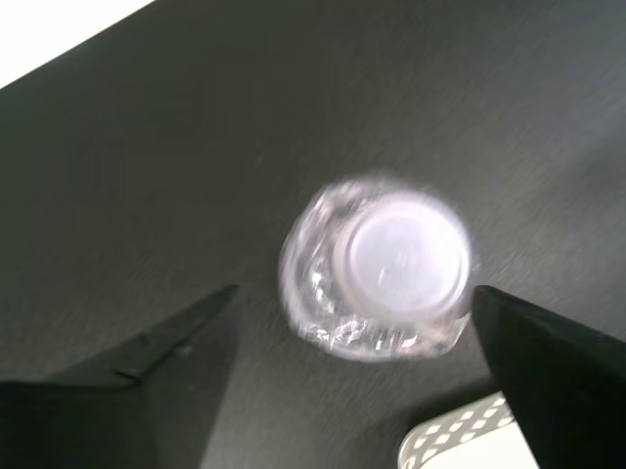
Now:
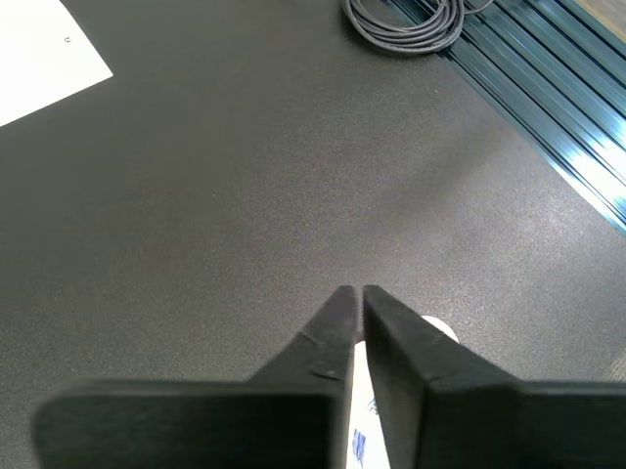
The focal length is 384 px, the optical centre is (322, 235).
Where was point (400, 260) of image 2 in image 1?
[607, 251]
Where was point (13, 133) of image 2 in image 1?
[81, 60]
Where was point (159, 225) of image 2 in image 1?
[279, 192]
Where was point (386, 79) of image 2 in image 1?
out of view
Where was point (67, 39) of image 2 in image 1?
out of view
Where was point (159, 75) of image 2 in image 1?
out of view
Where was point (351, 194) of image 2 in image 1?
[538, 153]
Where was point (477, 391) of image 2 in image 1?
on the gripper
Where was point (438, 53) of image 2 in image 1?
out of view
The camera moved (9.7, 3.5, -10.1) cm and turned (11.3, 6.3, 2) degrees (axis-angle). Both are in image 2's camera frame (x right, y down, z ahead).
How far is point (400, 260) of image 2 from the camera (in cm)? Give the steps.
Same point in image 1: (607, 251)
Lens distortion: small
Corrected for the turn = (607, 251) rotated by (-11.3, -6.3, -2) degrees = (554, 316)
Shift in x = 554 - 400 = 154 px
Pixels from centre = 554 - 322 = 232 px
Depth = (focal length × move right - pixels from centre × move ahead) / shift = (384 × 9.7 - 232 × (-10.1)) / 154 = (3724.8 - (-2343.2)) / 154 = 6068 / 154 = 39.4 cm
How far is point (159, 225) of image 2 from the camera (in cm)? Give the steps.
Same point in image 1: (279, 192)
Lens distortion: small
Corrected for the turn = (279, 192) rotated by (-11.3, -6.3, -2) degrees = (235, 270)
Shift in x = 235 - 159 = 76 px
Pixels from centre = 235 - 322 = -87 px
Depth = (focal length × move right - pixels from centre × move ahead) / shift = (384 × 9.7 - (-87) × (-10.1)) / 76 = (3724.8 - 878.7) / 76 = 2846.1 / 76 = 37.4 cm
